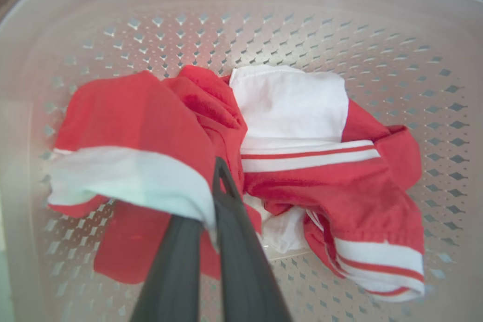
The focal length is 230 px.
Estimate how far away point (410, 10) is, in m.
0.118
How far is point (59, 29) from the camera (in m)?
0.095
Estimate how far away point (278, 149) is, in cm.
16.6
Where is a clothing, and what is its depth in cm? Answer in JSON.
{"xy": [332, 163], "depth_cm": 15.0}
